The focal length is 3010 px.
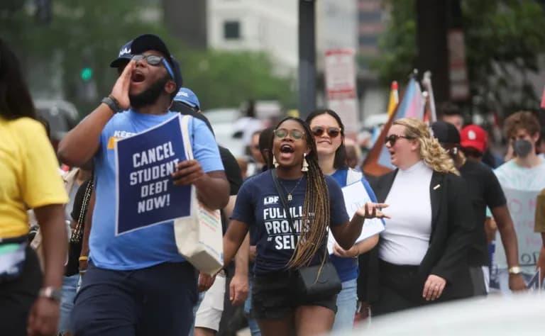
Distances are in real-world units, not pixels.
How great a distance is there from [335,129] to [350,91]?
13941 millimetres

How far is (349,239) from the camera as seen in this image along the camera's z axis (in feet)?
50.8

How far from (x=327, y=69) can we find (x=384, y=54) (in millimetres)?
35991

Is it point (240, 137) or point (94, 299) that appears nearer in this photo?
point (94, 299)

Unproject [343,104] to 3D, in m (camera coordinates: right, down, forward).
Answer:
(0.75, -0.67, 31.73)

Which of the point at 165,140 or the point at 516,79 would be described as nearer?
the point at 165,140

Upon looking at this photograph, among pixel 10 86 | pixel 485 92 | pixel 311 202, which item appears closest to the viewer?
pixel 10 86

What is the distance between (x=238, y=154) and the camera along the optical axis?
51875 millimetres

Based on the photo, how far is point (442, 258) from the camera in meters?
18.0

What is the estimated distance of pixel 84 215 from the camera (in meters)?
16.3

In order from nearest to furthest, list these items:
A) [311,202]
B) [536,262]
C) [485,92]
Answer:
[311,202] → [536,262] → [485,92]

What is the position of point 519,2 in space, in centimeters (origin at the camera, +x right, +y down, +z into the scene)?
(426, -287, 5212)

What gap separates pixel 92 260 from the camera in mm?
12727

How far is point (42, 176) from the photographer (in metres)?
10.8

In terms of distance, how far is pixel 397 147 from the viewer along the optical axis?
18.5m

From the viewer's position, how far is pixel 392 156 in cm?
1859

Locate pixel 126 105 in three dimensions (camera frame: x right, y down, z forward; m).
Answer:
(-0.60, -0.26, 12.46)

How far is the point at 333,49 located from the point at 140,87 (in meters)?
20.3

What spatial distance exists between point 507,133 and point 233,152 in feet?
94.6

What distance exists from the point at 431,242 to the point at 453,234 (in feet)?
0.82

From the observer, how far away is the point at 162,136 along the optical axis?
40.3 ft

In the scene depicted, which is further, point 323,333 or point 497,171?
point 497,171

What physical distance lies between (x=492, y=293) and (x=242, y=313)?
3767 millimetres
